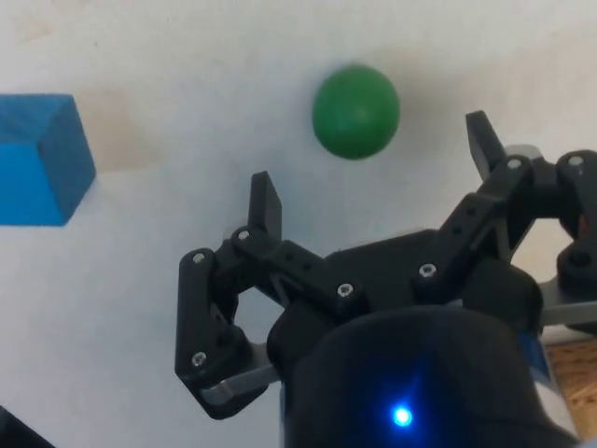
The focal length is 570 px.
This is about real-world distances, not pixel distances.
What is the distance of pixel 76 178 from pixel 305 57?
13.6cm

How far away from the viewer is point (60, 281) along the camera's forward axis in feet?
1.281

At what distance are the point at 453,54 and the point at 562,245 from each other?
0.149 metres

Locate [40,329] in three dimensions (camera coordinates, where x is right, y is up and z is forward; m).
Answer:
(-0.192, -0.070, 0.424)

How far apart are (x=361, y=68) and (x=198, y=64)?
84 mm

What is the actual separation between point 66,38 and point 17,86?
4.2cm

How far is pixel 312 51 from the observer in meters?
0.280

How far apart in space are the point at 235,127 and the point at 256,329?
16.6 cm

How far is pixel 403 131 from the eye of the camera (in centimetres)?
30.6

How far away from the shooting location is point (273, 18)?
270 millimetres

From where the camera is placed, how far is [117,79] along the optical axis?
0.294 metres

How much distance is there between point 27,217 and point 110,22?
105mm

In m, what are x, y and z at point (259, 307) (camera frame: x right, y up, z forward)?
(-0.029, -0.052, 0.399)

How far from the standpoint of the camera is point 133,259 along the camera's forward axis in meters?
0.374

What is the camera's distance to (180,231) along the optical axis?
1.171 ft

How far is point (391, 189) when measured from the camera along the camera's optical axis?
330 millimetres

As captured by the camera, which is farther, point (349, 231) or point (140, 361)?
point (140, 361)

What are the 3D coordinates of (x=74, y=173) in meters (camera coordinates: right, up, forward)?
(-0.119, 0.032, 0.301)

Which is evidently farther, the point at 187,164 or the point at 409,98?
the point at 187,164

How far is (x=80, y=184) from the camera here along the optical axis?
30.9 cm

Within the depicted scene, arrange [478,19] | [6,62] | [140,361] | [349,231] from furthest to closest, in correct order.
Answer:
[140,361] → [349,231] → [6,62] → [478,19]

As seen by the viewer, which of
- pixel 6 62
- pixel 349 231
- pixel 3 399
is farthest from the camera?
pixel 3 399
